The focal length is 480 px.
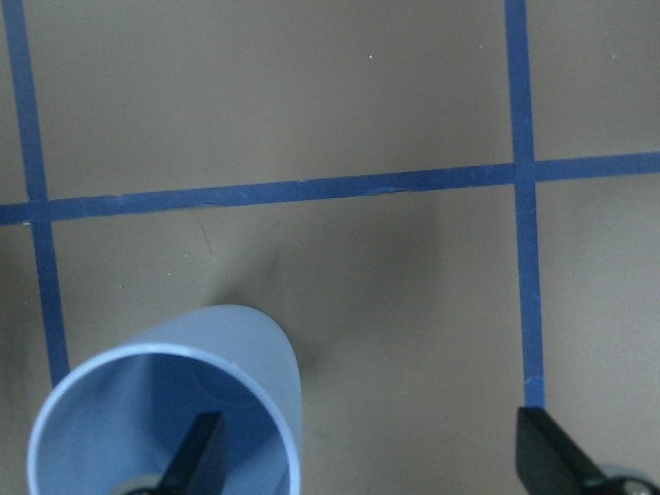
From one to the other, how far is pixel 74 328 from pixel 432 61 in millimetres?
215

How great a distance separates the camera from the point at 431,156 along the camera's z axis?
0.738ft

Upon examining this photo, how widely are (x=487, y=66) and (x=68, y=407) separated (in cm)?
21.4

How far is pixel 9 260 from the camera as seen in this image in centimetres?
23.4

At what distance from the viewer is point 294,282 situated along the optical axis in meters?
0.232

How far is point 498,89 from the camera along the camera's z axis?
0.221 m

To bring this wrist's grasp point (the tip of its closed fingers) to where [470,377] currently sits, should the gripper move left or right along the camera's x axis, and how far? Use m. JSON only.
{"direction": "right", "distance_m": 0.056}

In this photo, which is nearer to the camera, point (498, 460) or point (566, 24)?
point (566, 24)

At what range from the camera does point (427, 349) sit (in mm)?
235

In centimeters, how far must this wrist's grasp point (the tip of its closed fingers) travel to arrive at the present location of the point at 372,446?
9.1

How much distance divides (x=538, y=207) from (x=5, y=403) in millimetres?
281

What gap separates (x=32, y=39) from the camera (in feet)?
0.732

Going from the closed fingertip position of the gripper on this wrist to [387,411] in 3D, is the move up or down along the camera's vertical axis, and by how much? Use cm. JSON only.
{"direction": "down", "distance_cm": 2.4}

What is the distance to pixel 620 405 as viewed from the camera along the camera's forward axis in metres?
0.236

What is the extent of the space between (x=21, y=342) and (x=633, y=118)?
31.4 centimetres

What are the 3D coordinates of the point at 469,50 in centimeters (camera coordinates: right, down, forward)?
(6.3, -9.1, 22.0)

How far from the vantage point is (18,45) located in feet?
0.733

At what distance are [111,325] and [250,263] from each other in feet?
0.248

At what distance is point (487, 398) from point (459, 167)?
11.4 cm

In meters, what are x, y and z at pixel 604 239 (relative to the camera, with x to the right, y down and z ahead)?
(0.130, -0.004, 0.228)

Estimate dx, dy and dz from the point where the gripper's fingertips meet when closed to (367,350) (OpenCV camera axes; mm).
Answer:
(6, -7, 75)

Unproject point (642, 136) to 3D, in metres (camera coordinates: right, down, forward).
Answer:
(0.145, -0.052, 0.222)

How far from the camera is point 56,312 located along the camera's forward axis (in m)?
0.236
